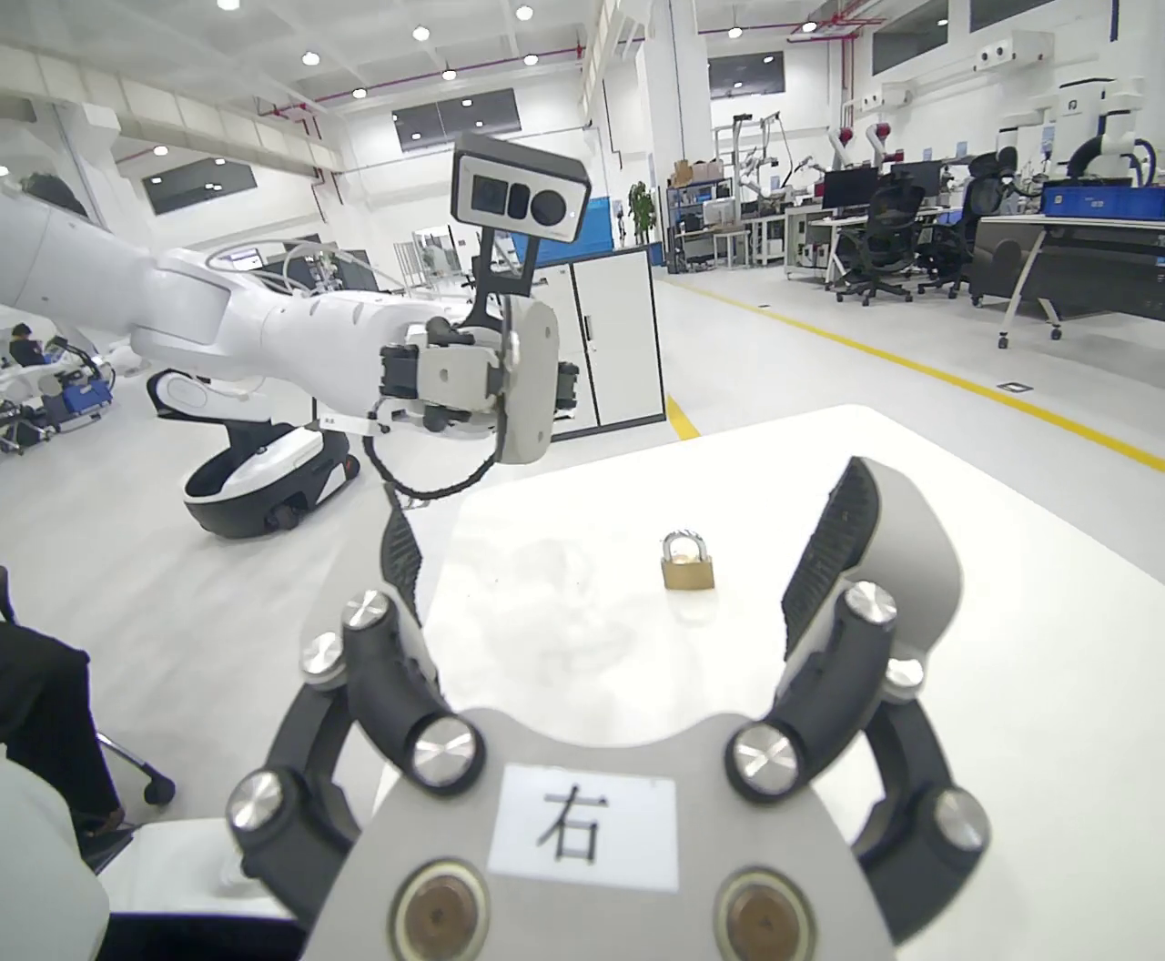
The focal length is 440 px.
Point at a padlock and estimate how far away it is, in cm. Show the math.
Pixel: (685, 571)
Edges: (661, 563), (710, 558)
Size in pixels = sqrt((710 - 661)**2 + (563 - 558)**2) = 49 px
Actual size ~ 4.4 cm
Depth = focal length * actual size / size in pixels = 440 * 4.4 / 49 = 39.5 cm
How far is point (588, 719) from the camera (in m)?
0.308
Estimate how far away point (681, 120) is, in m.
5.872
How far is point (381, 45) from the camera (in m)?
5.277
